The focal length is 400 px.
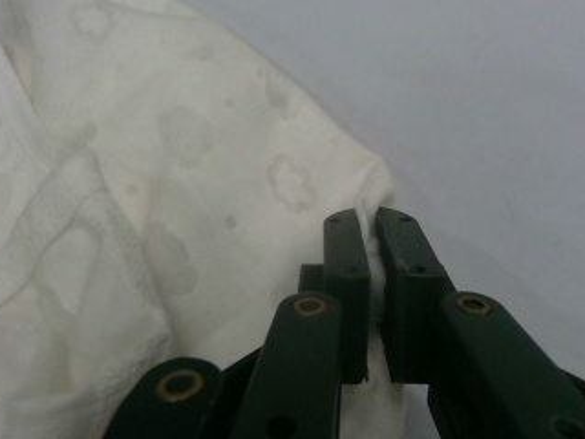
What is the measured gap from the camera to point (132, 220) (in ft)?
0.325

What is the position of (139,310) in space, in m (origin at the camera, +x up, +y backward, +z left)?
(-0.020, -0.091, 0.033)

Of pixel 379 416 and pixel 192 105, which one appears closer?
pixel 379 416

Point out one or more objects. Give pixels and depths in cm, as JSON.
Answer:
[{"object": "cloth", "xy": [170, 138], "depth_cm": 10.3}]

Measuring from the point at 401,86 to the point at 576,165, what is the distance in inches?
2.41

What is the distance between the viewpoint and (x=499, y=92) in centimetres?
12.8

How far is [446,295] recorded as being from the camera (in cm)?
7.0

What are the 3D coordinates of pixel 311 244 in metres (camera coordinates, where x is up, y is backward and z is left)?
(-0.006, -0.093, -0.005)

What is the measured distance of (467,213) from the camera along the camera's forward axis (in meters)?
0.114

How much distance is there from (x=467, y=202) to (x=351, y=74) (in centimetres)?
6.2

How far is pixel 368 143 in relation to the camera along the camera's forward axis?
12.8 centimetres

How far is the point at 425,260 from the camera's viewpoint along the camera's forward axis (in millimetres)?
75

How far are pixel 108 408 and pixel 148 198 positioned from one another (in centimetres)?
4.6

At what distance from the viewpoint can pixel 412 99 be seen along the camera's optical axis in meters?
0.133

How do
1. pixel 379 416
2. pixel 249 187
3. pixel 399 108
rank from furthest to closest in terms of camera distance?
pixel 399 108 > pixel 249 187 > pixel 379 416

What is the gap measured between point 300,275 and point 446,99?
86mm

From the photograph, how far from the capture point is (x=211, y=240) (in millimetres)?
94

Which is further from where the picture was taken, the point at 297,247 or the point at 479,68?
the point at 479,68
